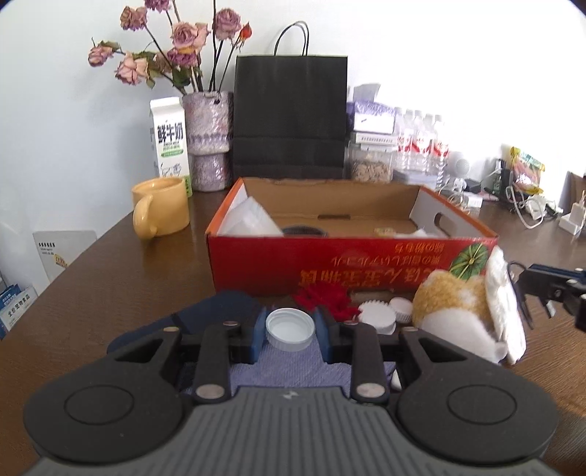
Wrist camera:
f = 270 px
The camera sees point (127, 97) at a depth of 602 mm.
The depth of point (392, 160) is 611 mm.
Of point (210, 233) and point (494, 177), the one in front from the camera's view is point (210, 233).
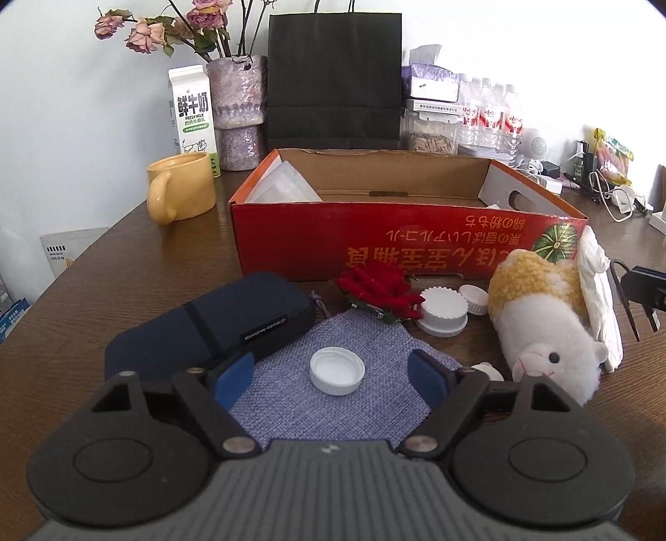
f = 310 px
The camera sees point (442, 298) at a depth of 212 mm.
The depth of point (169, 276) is 270 mm.
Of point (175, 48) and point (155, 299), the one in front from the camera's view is point (155, 299).
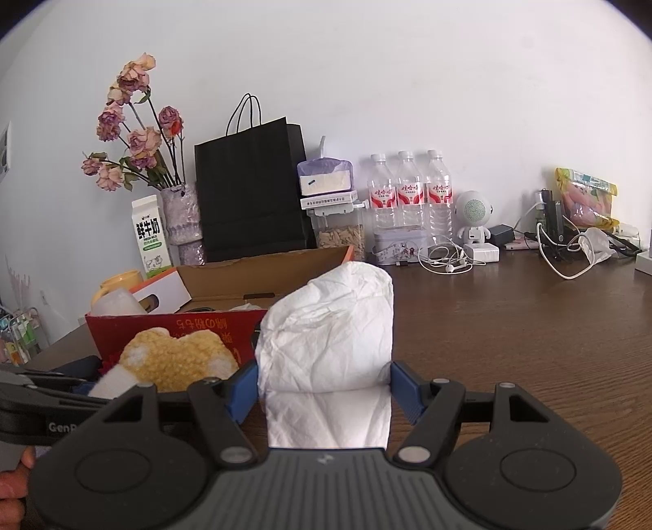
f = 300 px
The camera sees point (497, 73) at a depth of 491 mm.
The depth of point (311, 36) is 545 mm.
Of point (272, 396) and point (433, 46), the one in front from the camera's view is point (272, 396).
